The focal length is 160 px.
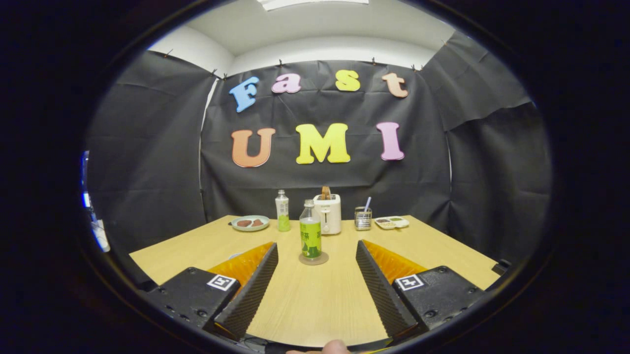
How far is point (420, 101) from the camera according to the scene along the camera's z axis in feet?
2.757

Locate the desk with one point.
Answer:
(315, 300)

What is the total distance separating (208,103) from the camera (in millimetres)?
946

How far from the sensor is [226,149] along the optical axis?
953 millimetres

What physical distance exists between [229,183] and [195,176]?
0.305m

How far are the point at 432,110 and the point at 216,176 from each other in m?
1.647

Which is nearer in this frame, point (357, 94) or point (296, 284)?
point (296, 284)

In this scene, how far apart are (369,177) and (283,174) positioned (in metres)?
0.522

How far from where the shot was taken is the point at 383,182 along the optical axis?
36.28 inches

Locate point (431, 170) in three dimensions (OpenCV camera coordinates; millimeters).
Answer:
(731, -70, 841)

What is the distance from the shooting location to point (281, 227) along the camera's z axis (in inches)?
26.90

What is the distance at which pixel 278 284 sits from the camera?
0.299 metres

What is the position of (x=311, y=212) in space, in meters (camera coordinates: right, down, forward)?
(-0.022, 0.104, 0.436)

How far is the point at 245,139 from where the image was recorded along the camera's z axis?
0.954m

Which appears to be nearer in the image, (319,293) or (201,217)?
(319,293)

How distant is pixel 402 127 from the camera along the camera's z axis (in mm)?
879

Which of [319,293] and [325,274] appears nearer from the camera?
[319,293]

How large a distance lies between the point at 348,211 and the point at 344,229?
0.848ft

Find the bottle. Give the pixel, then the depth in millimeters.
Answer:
(310, 229), 417 millimeters
